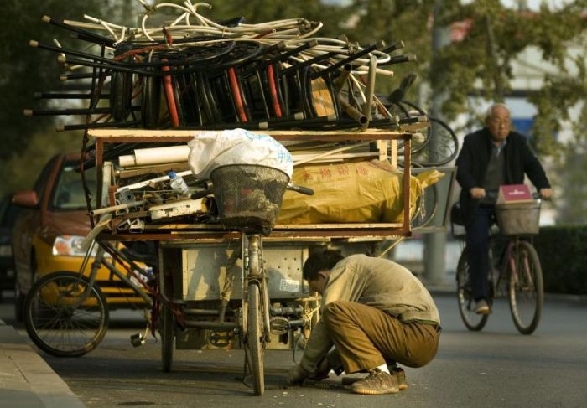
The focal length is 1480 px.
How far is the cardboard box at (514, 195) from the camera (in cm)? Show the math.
Edges: (497, 195), (532, 193)
Physical size ≈ 32.5 cm
Apparent size = √((532 - 497)² + (195 - 193)²) = 35 px
Depth = focal length · physical size / apparent size = 1480 · 32.5 / 35 = 1374.3 cm
